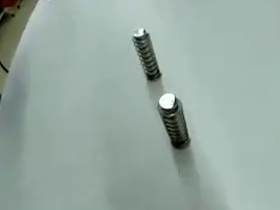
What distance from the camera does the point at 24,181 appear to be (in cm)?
20.4

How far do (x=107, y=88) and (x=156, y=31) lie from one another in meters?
0.10

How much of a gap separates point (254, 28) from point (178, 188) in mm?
209

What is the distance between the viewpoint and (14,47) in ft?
7.32

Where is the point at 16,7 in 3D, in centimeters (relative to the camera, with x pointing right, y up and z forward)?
(-226.1, 173.4, 316.5)

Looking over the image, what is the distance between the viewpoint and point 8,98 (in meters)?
0.30

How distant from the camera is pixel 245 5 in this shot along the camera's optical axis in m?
0.26

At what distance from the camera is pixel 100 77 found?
0.25 meters

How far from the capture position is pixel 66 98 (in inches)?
9.84

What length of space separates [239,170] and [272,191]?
0.101ft

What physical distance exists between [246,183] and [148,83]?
134 mm

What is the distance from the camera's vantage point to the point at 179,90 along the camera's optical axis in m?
0.21

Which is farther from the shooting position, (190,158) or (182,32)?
(182,32)

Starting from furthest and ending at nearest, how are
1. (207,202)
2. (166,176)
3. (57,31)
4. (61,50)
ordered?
(57,31) → (61,50) → (166,176) → (207,202)

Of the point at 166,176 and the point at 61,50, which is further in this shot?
the point at 61,50

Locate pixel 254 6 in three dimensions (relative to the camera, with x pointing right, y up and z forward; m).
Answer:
(0.154, 0.146, 0.259)

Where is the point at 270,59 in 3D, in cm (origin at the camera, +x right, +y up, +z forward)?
(13.5, 5.2, 20.0)

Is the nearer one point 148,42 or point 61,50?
point 148,42

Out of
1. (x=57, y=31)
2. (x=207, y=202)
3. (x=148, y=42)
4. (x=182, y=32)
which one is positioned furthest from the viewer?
(x=57, y=31)

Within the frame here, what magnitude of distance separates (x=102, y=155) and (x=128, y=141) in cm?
2.7

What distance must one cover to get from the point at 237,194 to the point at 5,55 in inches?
107.83

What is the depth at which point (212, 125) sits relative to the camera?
0.584 feet

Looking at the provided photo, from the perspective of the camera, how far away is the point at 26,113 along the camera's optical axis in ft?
0.85
